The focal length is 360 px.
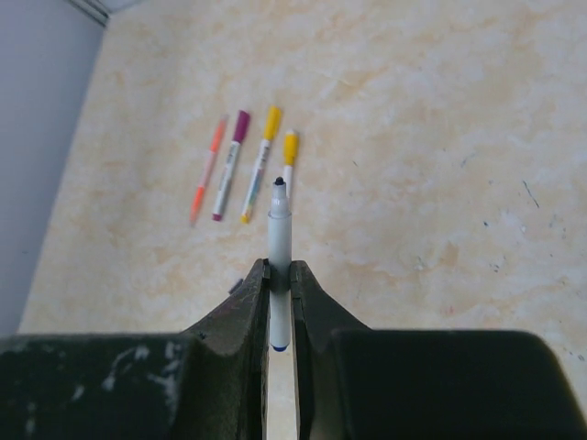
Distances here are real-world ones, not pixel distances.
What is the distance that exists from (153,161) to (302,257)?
0.977 feet

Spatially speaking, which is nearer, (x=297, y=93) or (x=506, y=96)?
(x=506, y=96)

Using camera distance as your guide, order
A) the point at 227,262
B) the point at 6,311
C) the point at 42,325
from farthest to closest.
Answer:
1. the point at 6,311
2. the point at 42,325
3. the point at 227,262

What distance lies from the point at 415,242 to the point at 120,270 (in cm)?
40.6

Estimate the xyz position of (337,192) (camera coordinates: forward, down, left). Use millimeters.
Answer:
(362, -30, -44)

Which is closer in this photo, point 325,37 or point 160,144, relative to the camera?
point 325,37

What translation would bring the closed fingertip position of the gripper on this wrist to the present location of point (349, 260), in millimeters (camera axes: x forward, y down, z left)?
(189, 16, -57)

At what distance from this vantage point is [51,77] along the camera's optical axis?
696 millimetres

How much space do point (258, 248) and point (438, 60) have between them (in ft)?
0.86

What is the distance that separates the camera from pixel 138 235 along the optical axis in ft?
1.66

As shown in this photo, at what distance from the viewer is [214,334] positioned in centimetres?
8.0

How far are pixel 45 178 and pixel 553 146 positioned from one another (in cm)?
80.6

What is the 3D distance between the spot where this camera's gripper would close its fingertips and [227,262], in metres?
0.28

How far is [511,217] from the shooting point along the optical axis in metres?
0.28

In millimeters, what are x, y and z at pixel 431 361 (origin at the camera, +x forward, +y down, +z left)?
(33, 13, -13)

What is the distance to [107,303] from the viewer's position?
50.5 cm

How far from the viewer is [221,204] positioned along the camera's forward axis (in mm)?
429

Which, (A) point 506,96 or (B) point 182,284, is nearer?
(A) point 506,96

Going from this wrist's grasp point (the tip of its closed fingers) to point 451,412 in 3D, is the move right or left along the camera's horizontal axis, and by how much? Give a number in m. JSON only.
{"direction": "right", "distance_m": 0.017}

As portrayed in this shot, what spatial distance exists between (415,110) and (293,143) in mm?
128

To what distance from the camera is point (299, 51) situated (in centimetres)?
43.4

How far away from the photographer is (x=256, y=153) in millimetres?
429

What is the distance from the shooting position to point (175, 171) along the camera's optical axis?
497mm

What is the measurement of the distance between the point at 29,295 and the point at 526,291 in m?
0.73

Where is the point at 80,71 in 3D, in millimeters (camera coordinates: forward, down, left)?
(739, -314, 444)

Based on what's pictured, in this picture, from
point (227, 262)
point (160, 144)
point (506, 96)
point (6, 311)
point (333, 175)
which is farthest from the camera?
point (6, 311)

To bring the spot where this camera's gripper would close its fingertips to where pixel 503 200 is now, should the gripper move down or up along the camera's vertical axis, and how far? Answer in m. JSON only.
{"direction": "up", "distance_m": 0.038}
